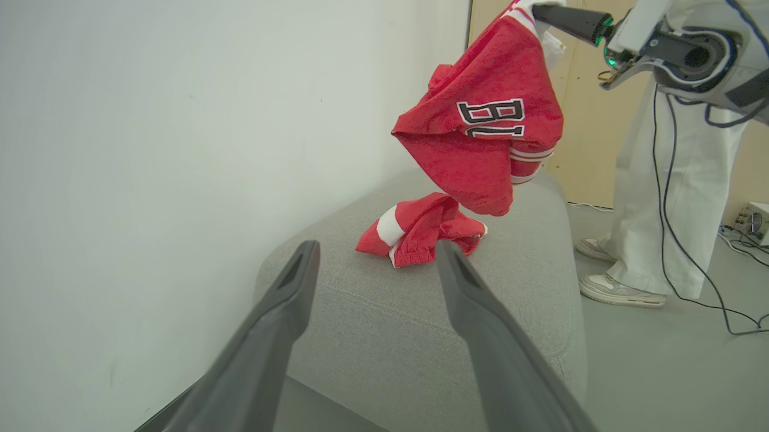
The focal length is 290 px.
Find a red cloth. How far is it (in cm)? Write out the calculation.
Position in the image: (423, 221)
Opposite edges: (414, 200), (426, 262)
Apparent span = sqrt((426 - 414)^2 + (262 - 200)^2) = 63 px
Physical span: about 9.1 cm
Depth = focal length * physical span / apparent span = 290 * 9.1 / 63 = 41.9 cm
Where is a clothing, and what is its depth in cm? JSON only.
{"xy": [706, 152], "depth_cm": 69.5}
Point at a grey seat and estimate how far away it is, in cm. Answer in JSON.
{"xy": [380, 357], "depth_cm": 40.9}
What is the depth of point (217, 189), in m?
0.555
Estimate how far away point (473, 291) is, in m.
0.079
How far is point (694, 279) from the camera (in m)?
0.799
